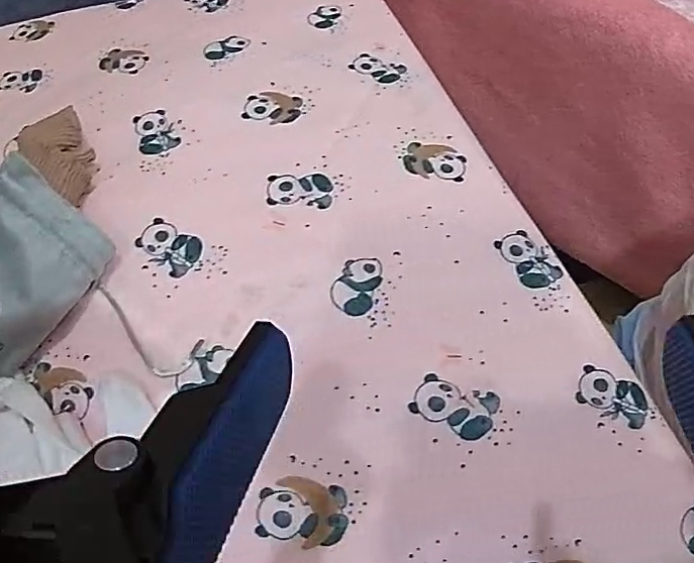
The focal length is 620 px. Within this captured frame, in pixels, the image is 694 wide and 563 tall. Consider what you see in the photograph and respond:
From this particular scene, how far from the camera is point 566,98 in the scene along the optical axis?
435 millimetres

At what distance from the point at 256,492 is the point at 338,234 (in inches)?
5.15

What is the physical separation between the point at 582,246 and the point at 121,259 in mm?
373

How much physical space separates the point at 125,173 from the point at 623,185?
35.2 centimetres

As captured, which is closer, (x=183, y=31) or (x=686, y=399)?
(x=686, y=399)

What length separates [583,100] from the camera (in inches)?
16.76

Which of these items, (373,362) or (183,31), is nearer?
(373,362)

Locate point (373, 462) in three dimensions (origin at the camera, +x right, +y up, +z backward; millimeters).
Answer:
(8, -72, -239)

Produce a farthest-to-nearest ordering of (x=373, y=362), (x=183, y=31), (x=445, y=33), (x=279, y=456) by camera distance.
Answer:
(x=445, y=33) → (x=183, y=31) → (x=373, y=362) → (x=279, y=456)

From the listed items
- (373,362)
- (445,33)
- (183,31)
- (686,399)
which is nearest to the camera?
(686,399)

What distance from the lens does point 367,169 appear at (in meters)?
0.328

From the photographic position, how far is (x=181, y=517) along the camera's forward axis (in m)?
0.080

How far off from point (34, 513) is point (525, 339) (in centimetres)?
22.8

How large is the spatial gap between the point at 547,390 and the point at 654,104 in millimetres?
249

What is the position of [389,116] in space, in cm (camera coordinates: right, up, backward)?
(2.4, 9.6, -35.3)

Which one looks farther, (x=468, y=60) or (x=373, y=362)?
(x=468, y=60)

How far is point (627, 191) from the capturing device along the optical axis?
0.437m

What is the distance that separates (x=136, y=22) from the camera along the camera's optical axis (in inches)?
15.87

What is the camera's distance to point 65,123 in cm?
30.9

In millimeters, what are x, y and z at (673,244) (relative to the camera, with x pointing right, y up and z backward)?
(247, 22, -429)

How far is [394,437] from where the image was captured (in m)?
0.245

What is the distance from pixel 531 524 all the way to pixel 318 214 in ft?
0.576

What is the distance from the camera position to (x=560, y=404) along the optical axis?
0.826 feet
